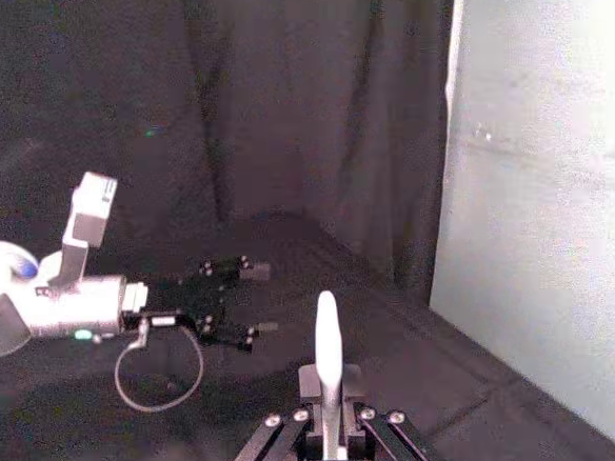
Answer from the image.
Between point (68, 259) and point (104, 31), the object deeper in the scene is point (104, 31).
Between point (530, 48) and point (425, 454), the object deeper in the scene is point (530, 48).
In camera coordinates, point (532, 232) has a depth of 75 centimeters.
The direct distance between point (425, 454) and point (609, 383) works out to 76 centimeters.
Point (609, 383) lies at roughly 69 centimeters from the camera.
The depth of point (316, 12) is 76 centimeters.
